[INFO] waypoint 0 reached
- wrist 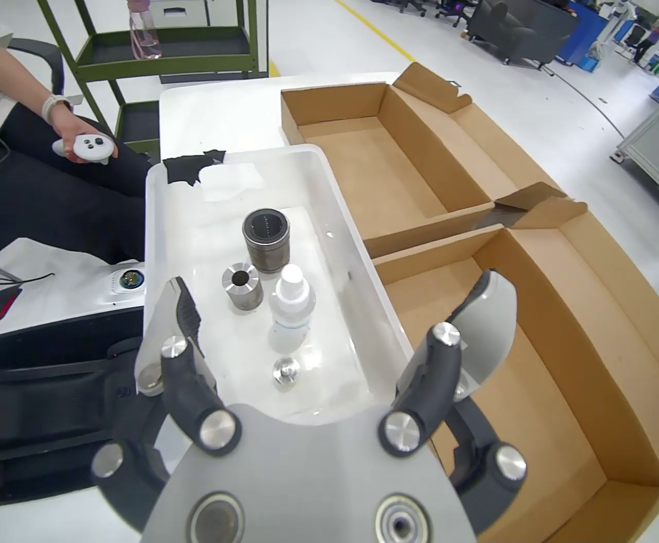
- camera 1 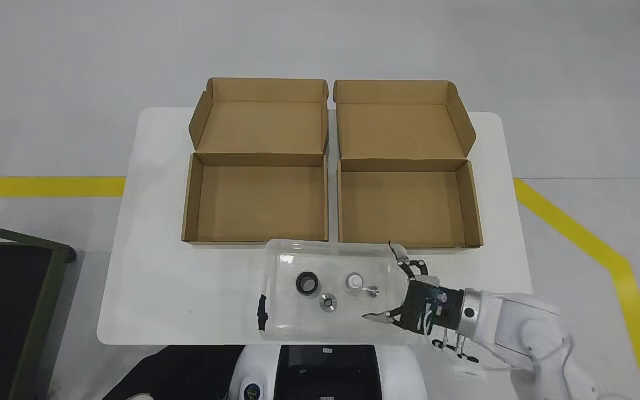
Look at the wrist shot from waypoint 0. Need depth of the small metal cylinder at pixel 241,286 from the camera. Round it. The camera is 0.25 m from the small metal cylinder at pixel 241,286.
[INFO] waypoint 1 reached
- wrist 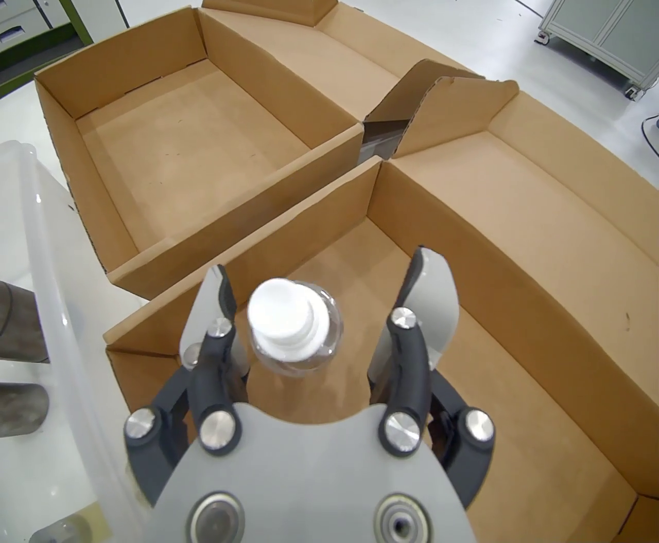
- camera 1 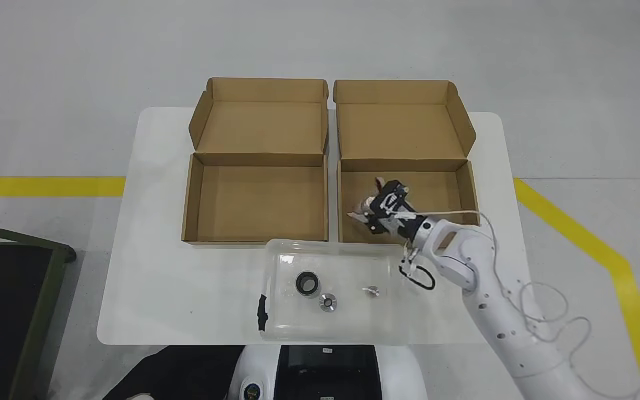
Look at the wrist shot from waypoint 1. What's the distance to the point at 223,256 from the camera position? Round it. 0.15 m, roughly.
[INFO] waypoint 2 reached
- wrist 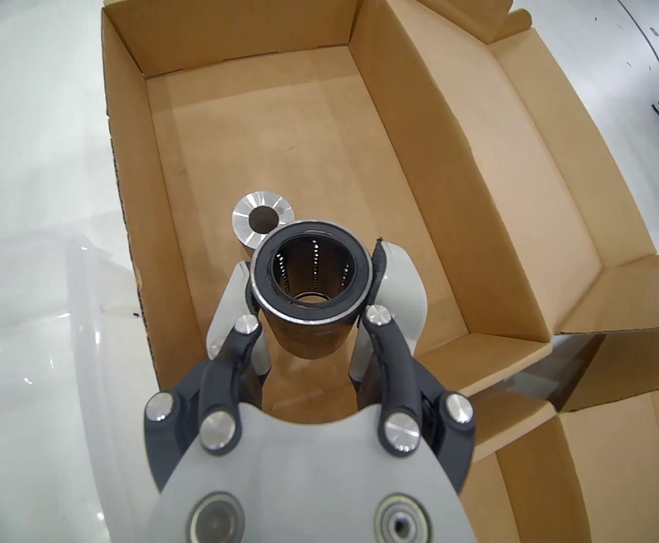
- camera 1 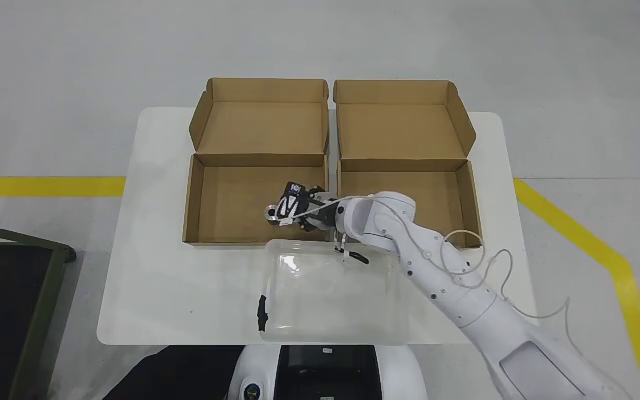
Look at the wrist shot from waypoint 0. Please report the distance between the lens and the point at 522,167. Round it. Depth: 0.46 m.
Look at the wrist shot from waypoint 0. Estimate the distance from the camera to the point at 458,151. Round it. The depth is 0.38 m.
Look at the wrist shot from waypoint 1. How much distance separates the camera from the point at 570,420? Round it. 0.16 m, roughly.
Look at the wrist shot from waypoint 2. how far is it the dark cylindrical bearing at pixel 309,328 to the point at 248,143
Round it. approx 0.18 m
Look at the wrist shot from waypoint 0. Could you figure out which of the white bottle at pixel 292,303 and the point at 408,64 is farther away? The point at 408,64 is further.
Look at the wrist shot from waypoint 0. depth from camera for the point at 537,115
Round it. 1.89 m from the camera.
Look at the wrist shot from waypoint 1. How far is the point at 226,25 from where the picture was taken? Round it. Close to 0.26 m.
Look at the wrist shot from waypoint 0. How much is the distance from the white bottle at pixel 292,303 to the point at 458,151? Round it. ~0.38 m
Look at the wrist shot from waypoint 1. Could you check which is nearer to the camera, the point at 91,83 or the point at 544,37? That would be the point at 91,83.
